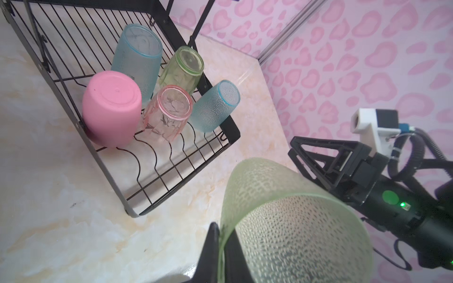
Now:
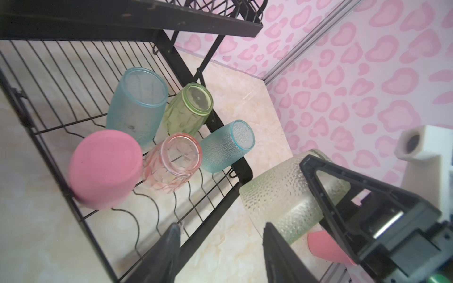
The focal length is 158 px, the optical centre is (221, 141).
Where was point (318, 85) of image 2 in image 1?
[308, 62]
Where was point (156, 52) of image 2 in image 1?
[152, 23]
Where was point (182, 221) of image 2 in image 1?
[176, 167]
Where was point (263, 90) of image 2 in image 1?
[256, 68]
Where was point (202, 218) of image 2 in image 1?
[194, 167]
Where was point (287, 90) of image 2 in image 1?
[280, 69]
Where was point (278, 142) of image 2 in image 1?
[269, 116]
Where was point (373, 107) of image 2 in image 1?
[356, 80]
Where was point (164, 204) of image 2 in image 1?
[161, 152]
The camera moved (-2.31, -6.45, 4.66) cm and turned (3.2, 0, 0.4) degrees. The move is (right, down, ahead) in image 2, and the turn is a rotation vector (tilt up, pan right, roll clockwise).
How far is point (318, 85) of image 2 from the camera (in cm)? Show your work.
In image 1: (308, 62)
Lens distortion: small, but non-square pixels can throw off triangulation
Depth by eye ≈ 62.6 cm
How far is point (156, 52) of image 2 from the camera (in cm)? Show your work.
In image 1: (152, 23)
Lens distortion: small, but non-square pixels can throw off triangulation
Depth by eye ≈ 40.9 cm
